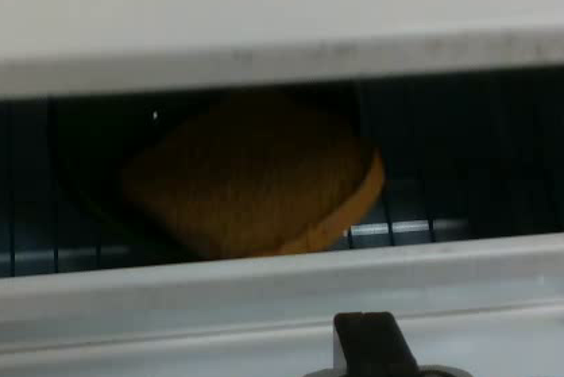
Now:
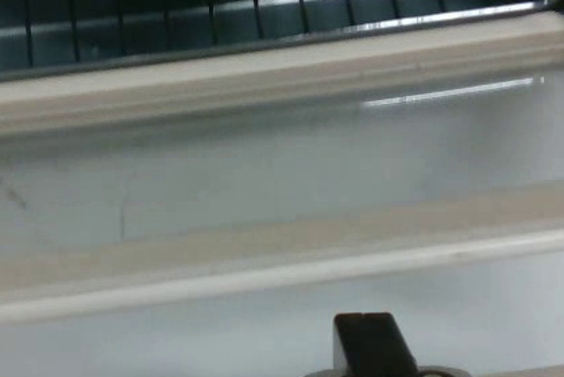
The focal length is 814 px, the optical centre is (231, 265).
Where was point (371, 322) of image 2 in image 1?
on the gripper
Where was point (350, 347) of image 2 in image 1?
on the gripper
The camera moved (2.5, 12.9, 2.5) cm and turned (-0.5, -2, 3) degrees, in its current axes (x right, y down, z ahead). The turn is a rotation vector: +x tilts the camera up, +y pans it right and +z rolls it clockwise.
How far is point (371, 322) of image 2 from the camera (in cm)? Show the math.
Match in image 1: it moves with the camera, so can't triangulate
Estimated depth ≈ 18.3 cm
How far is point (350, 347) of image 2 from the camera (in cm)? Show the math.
Match in image 1: it moves with the camera, so can't triangulate
Estimated depth ≈ 17.0 cm
